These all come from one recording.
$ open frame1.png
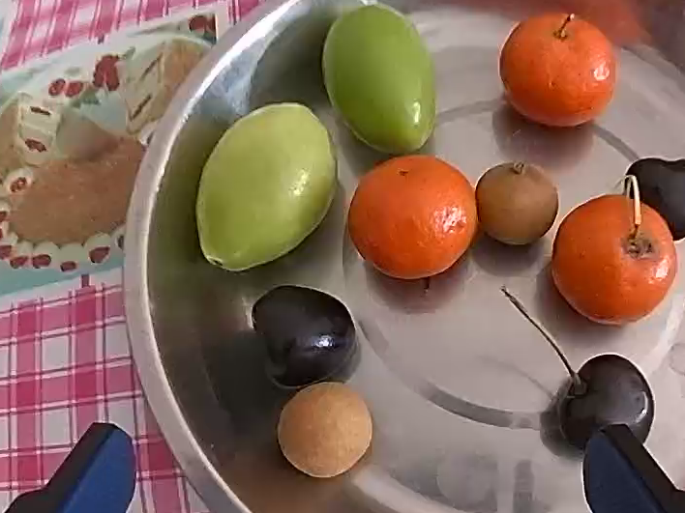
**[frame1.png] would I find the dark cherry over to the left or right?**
right

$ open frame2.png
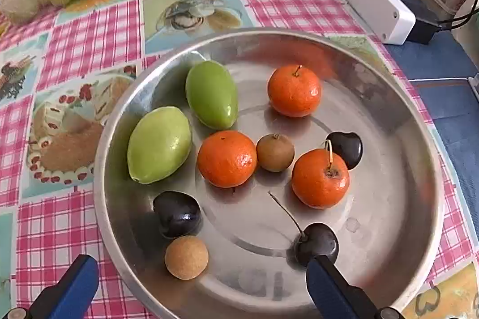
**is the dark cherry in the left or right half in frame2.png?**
right

